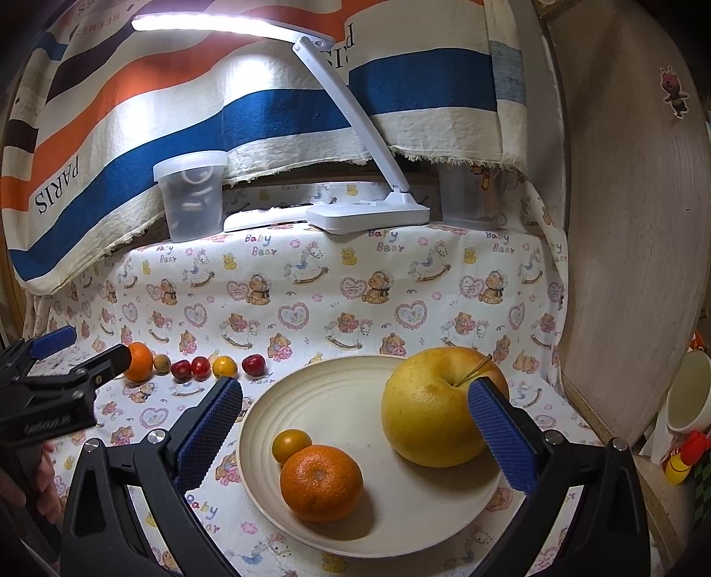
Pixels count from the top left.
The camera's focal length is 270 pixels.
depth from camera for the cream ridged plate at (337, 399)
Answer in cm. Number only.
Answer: 24.1
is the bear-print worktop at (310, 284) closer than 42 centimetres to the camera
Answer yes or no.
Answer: Yes
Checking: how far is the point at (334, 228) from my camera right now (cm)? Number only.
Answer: 25.4
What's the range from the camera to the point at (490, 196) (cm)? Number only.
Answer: 26.3
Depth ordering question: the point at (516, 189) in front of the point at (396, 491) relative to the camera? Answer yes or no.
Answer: No
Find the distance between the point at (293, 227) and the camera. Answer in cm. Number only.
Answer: 30.2
